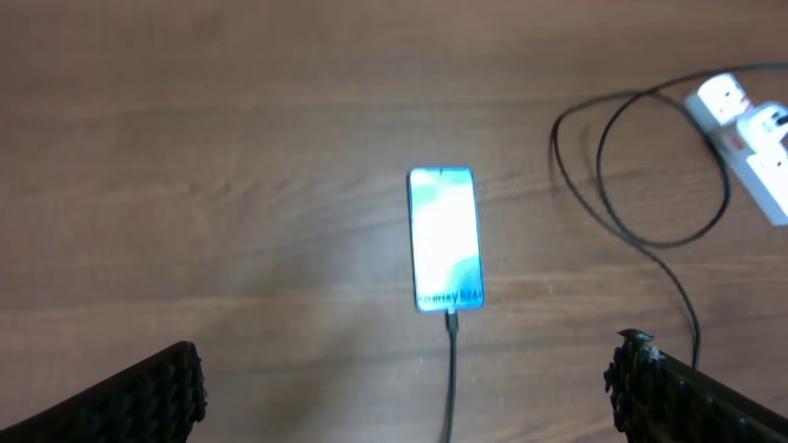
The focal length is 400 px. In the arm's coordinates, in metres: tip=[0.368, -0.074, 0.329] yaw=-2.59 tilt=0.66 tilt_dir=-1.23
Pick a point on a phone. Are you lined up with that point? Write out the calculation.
Phone: pixel (441, 192)
Spot straight below the gripper: (342, 312)
Offset right in the image ≈ 0.106 m
Offset up in the image ≈ 0.133 m
Image right, in the arm's axes = (cos(yaw), sin(yaw)) = (cos(-2.59), sin(-2.59)) = (-0.852, -0.524)
Image up, in the arm's axes = (-sin(yaw), cos(yaw)) = (0.524, -0.852)
Move = offset right * image right + offset up * image up = 0.106 * (-0.852, -0.524) + 0.133 * (0.524, -0.852) = (-0.021, -0.169) m
New position = tip + move = (0.368, -0.074) + (-0.021, -0.169) = (0.347, -0.243) m
Length of the move = sqrt((-0.021)^2 + (-0.169)^2) = 0.170 m
Lined up (within 0.02 m)? 0.170 >= 0.02, so no
